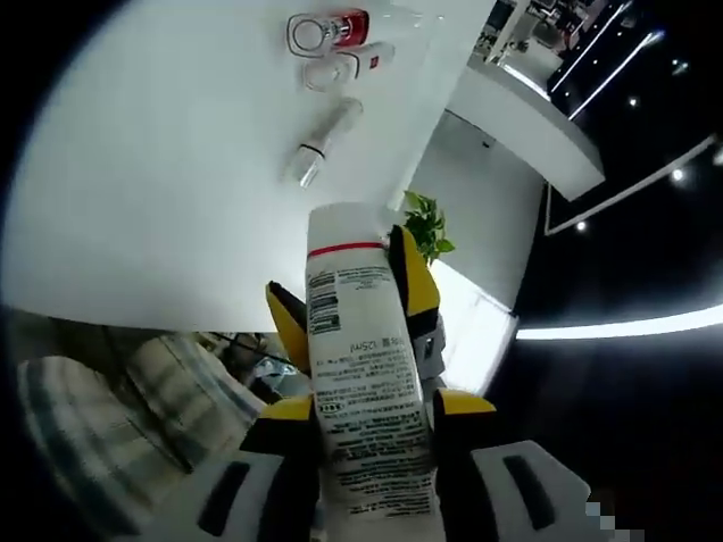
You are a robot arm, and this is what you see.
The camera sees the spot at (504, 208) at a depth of 272 centimetres.
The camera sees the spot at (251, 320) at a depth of 35 centimetres.
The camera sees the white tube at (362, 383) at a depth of 9 centimetres.
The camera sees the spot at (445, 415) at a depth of 8 centimetres.
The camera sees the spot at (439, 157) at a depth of 276 centimetres.
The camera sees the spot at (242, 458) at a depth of 5 centimetres.
